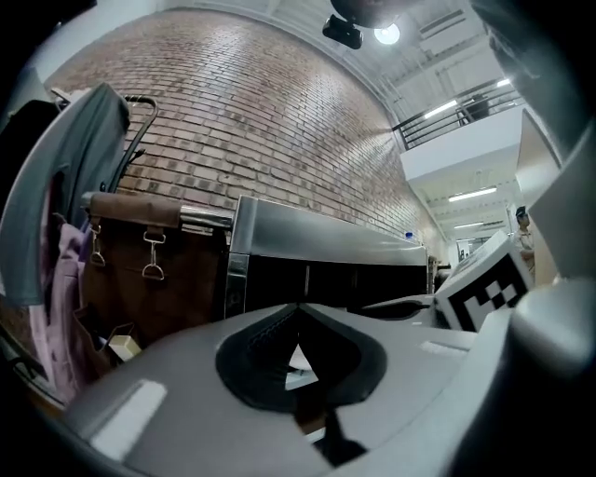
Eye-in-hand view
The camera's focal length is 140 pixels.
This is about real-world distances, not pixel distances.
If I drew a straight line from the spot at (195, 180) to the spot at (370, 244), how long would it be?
71.1 cm.
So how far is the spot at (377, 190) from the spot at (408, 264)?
126.6 cm.
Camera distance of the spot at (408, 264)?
37.4 cm.
